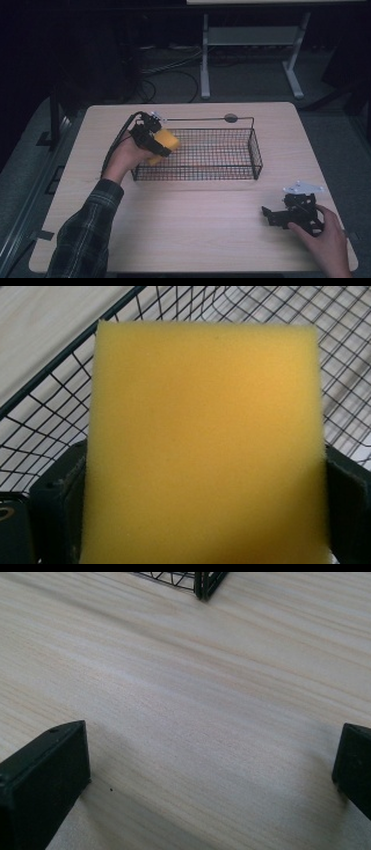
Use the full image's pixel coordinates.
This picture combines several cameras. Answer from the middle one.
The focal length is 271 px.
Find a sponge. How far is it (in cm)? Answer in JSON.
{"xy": [203, 455], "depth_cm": 7.3}
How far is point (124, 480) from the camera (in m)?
0.072
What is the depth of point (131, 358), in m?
0.075
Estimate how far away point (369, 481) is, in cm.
6.7
